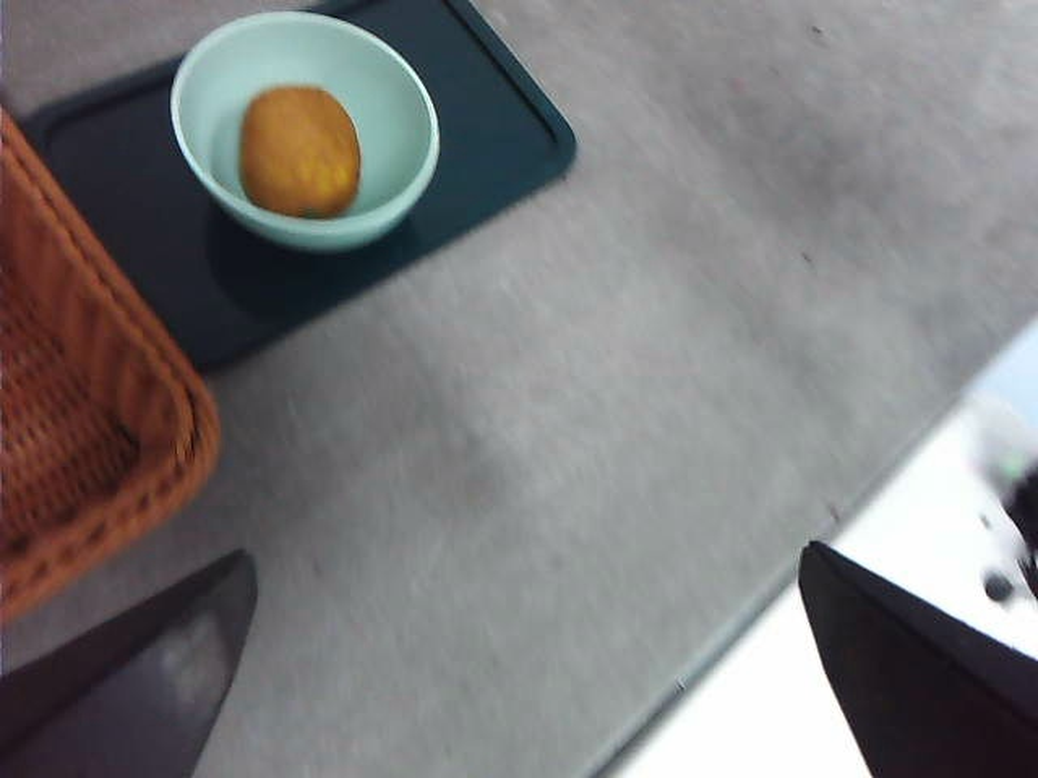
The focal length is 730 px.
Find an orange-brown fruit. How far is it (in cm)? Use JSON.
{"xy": [302, 148], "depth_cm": 35.5}
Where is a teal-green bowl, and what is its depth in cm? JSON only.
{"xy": [386, 101], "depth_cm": 39.2}
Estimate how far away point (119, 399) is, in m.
0.319
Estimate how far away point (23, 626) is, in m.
0.302
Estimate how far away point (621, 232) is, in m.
0.445
